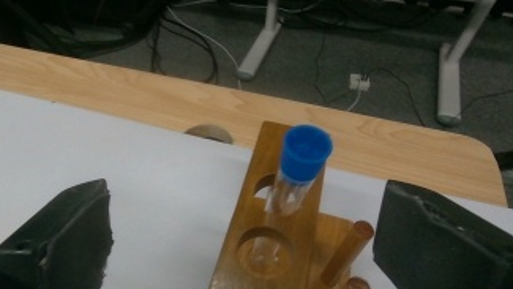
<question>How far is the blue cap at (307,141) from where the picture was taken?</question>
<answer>11.8 centimetres</answer>
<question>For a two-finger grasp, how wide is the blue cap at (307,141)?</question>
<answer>1.6 centimetres</answer>
